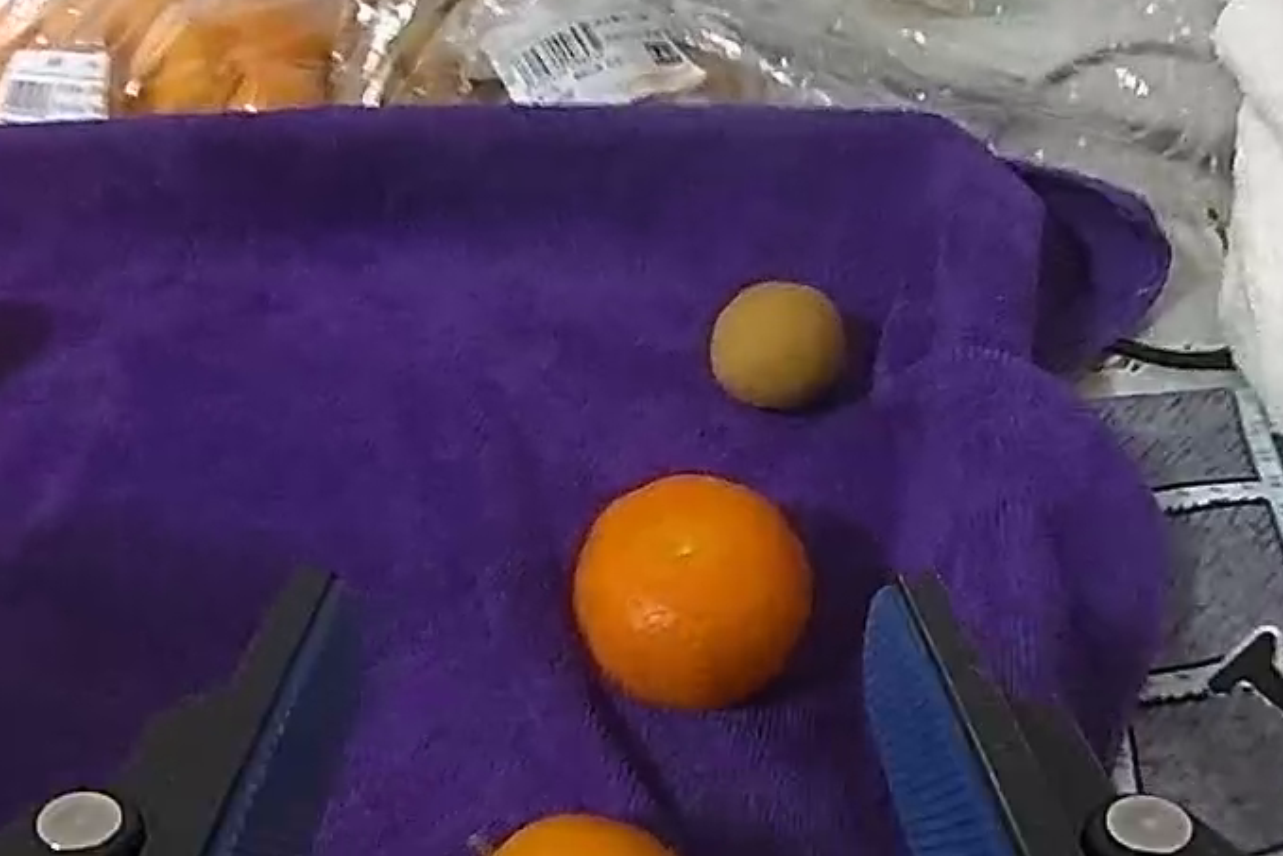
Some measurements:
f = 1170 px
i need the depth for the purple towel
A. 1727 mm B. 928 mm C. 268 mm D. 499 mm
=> C
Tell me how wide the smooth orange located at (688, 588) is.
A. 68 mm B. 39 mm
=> B
